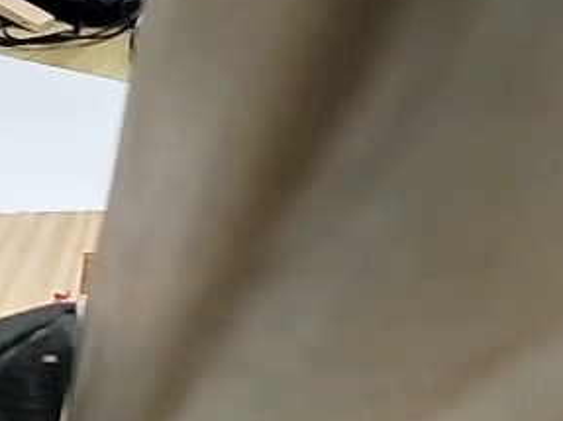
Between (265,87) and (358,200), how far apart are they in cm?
1.3

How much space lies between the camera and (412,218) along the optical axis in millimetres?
50

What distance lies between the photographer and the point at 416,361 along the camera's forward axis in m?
0.06

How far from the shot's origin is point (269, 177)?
0.173 ft

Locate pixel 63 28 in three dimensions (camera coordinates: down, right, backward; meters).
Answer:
(-0.160, -0.192, -0.532)

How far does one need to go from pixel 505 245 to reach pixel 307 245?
16 mm

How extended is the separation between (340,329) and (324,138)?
1.8cm

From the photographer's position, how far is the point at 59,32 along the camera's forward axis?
0.53 m

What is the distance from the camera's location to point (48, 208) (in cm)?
28.4

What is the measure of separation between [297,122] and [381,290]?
0.02 meters

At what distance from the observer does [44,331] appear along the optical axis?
7.4 centimetres

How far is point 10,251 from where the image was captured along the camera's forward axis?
0.23 m

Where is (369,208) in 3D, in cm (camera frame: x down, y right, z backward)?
(0.0, 0.7, -5.0)

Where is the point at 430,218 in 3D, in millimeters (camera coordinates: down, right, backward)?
(1, 12, -50)

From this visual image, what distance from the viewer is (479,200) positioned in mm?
49

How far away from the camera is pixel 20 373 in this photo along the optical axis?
0.222 ft

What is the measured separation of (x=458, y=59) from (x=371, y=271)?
0.02m
